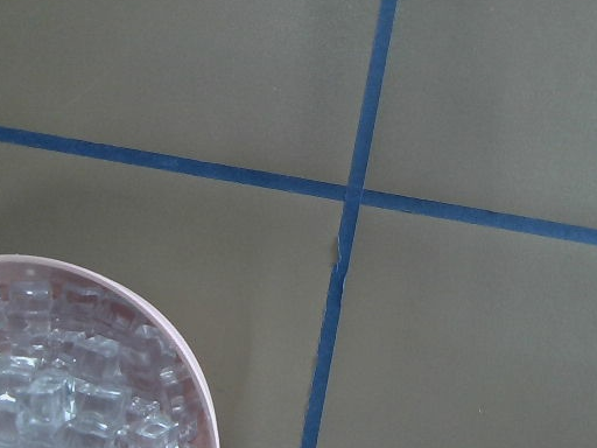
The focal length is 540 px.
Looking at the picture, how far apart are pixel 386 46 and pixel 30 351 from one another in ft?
0.933

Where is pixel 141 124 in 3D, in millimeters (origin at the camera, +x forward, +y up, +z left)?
(354, 65, 103)

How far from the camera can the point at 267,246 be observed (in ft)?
1.144

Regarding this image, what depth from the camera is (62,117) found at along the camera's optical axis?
1.165 feet

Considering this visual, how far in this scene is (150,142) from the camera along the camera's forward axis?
0.353 m

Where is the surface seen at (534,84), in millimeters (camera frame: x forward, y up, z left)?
(351, 89, -151)

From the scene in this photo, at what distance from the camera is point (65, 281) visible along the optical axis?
300 millimetres

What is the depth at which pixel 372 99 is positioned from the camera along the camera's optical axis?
1.155 feet

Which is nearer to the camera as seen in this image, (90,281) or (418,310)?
(90,281)

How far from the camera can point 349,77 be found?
1.158ft

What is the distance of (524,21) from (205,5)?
0.206m

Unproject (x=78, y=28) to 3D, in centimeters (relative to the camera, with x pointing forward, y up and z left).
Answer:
(35.8, 12.9, 14.5)

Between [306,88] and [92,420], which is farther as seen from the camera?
[306,88]

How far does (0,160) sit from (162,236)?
119 mm

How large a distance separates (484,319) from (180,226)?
8.06 inches

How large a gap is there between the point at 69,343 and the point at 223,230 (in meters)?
0.113

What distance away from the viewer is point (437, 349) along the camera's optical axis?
0.344 meters

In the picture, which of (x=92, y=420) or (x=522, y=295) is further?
(x=522, y=295)

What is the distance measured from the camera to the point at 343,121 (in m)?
0.352

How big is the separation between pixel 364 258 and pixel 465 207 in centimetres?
7.3

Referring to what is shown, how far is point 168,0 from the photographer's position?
1.172 ft
